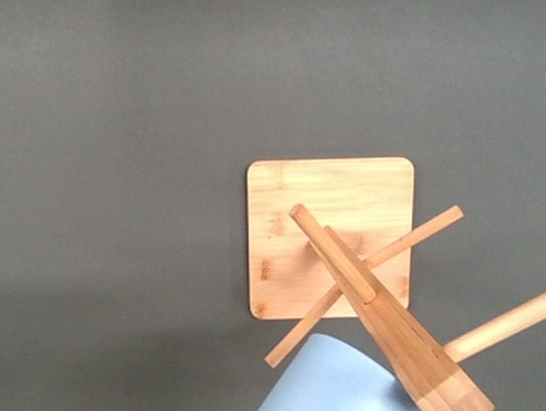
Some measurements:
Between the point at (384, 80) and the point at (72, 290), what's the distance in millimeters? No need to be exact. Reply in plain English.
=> Straight-line distance, the point at (384, 80) to the point at (72, 290): 378 millimeters.
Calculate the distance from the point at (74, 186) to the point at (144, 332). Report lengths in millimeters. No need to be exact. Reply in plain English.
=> The distance separating the point at (74, 186) and the point at (144, 332) is roughly 169 millimeters.
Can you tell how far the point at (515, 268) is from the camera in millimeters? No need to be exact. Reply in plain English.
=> In camera coordinates, the point at (515, 268) has a depth of 615 millimeters.
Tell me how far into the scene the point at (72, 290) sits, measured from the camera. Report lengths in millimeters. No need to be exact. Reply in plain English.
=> The estimated depth of the point at (72, 290) from the camera is 572 millimeters.
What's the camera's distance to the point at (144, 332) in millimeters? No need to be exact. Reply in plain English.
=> The camera sees the point at (144, 332) at a depth of 586 millimeters.
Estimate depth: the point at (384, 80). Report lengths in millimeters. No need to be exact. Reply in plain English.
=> The distance between the lens and the point at (384, 80) is 574 millimeters.
